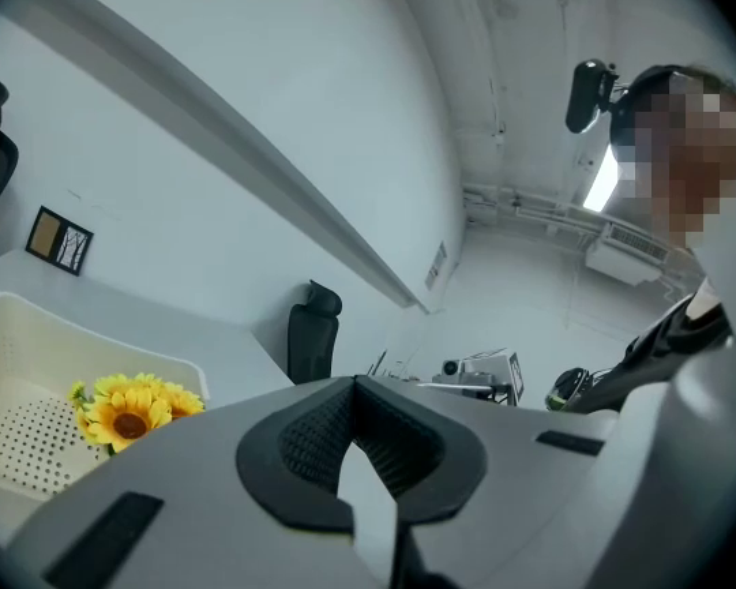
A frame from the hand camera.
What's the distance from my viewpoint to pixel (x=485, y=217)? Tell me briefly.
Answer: Roughly 2.68 meters.
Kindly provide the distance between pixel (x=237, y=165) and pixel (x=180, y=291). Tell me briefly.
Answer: Close to 0.55 meters.
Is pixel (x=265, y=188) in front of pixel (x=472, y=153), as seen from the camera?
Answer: yes
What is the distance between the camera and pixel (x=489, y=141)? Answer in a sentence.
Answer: That's 1.49 meters.
